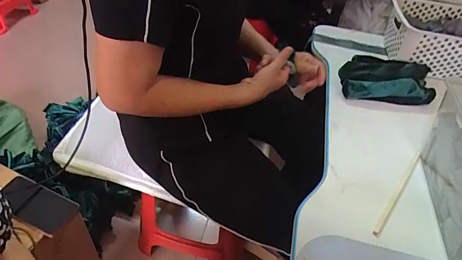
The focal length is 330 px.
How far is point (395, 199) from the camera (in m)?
0.517
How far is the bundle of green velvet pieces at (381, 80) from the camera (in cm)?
71.0
